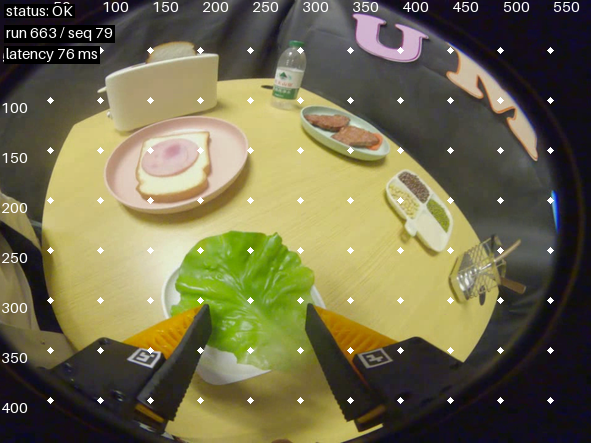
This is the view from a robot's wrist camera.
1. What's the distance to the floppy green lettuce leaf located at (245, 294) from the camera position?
~0.141 m
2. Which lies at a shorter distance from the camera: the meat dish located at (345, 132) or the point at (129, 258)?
the point at (129, 258)
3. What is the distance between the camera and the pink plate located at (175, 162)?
~0.214 m
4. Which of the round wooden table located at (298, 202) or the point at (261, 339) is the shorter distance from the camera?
the point at (261, 339)
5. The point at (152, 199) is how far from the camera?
~0.190 m
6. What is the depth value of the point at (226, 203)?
~0.242 m
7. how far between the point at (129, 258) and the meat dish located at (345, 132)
~0.448 m
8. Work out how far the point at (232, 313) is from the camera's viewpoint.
~0.134 m
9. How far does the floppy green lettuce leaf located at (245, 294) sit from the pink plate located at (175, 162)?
~0.203 m
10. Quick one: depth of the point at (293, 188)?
~0.289 m
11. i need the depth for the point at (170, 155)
~0.217 m
